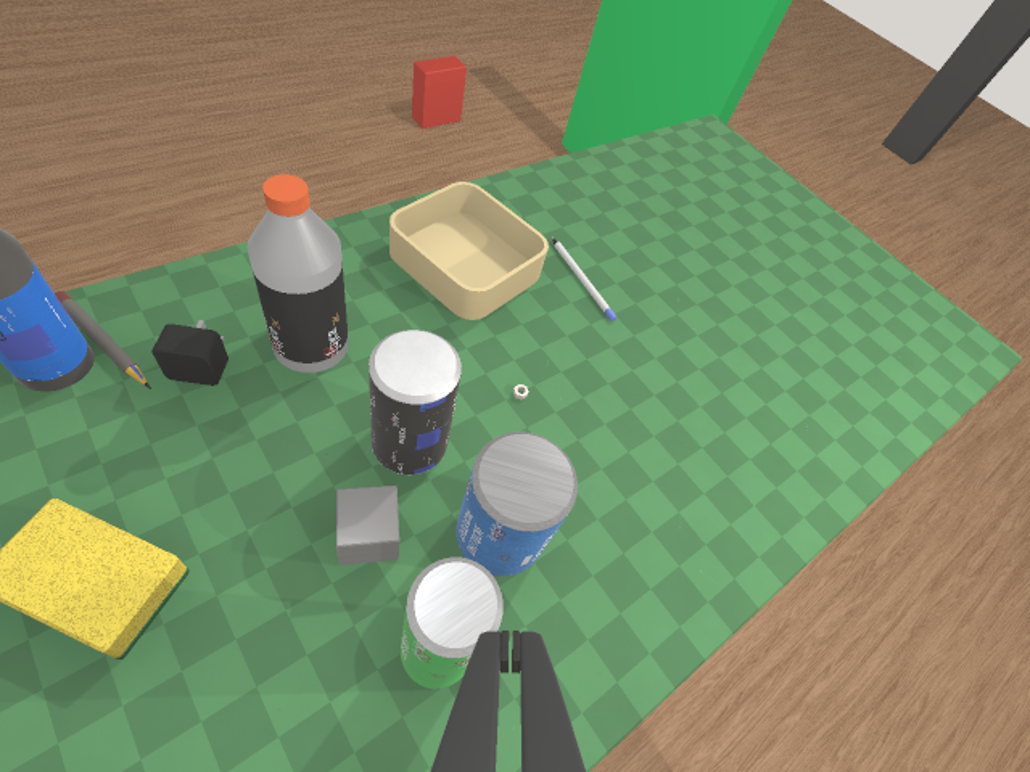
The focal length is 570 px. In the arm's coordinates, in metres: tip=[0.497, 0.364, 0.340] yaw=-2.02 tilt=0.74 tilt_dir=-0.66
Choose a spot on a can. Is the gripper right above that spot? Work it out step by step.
Can: at (448, 620)
Spot straight below the gripper: (436, 718)
Error right in the picture: about -0.007 m (measured in the arm's xy plane; from this camera angle, the point appears right of the landing spot)
Error up in the picture: about 0.035 m
Picture right, in the arm's axes = (cos(yaw), sin(yaw)) = (cos(-2.02), sin(-2.02)) = (-0.434, -0.901)
Picture up, in the arm's axes = (-sin(yaw), cos(yaw)) = (0.901, -0.434)
Move = error right * picture right + error up * picture up = -0.007 * (-0.434, -0.901) + 0.035 * (0.901, -0.434) = (0.035, -0.009) m
Goal = tip + move = (0.497, 0.364) + (0.035, -0.009) = (0.532, 0.355) m
Length of the move = sqrt(0.035^2 + (-0.009)^2) = 0.036 m
Lined up (within 0.02 m)? 0.036 >= 0.02, so no
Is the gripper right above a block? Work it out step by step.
Block: at (367, 525)
Spot straight below the gripper: (436, 718)
Error right in the picture: about -0.063 m
Error up in the picture: about 0.117 m
Picture right, in the arm's axes = (cos(yaw), sin(yaw)) = (cos(-2.02), sin(-2.02)) = (-0.434, -0.901)
Picture up, in the arm's axes = (-sin(yaw), cos(yaw)) = (0.901, -0.434)
Move = error right * picture right + error up * picture up = -0.063 * (-0.434, -0.901) + 0.117 * (0.901, -0.434) = (0.133, 0.006) m
Goal = tip + move = (0.497, 0.364) + (0.133, 0.006) = (0.630, 0.370) m
Length of the move = sqrt(0.133^2 + 0.006^2) = 0.133 m
Lined up (within 0.02 m)? 0.133 >= 0.02, so no
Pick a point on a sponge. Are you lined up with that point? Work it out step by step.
Sponge: at (87, 578)
Spot straight below the gripper: (436, 718)
Error right in the picture: about -0.236 m
Error up in the picture: about 0.073 m
Picture right, in the arm's axes = (cos(yaw), sin(yaw)) = (cos(-2.02), sin(-2.02)) = (-0.434, -0.901)
Picture up, in the arm's axes = (-sin(yaw), cos(yaw)) = (0.901, -0.434)
Move = error right * picture right + error up * picture up = -0.236 * (-0.434, -0.901) + 0.073 * (0.901, -0.434) = (0.168, 0.181) m
Goal = tip + move = (0.497, 0.364) + (0.168, 0.181) = (0.665, 0.545) m
Length of the move = sqrt(0.168^2 + 0.181^2) = 0.247 m
Lined up (within 0.02 m)? 0.247 >= 0.02, so no
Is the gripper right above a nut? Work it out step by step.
Nut: at (520, 388)
Spot straight below the gripper: (436, 718)
Error right in the picture: about 0.058 m
Error up in the picture: about 0.282 m
Picture right, in the arm's axes = (cos(yaw), sin(yaw)) = (cos(-2.02), sin(-2.02)) = (-0.434, -0.901)
Picture up, in the arm's axes = (-sin(yaw), cos(yaw)) = (0.901, -0.434)
Move = error right * picture right + error up * picture up = 0.058 * (-0.434, -0.901) + 0.282 * (0.901, -0.434) = (0.229, -0.175) m
Goal = tip + move = (0.497, 0.364) + (0.229, -0.175) = (0.726, 0.189) m
Length of the move = sqrt(0.229^2 + (-0.175)^2) = 0.288 m
Lined up (within 0.02 m)? 0.288 >= 0.02, so no
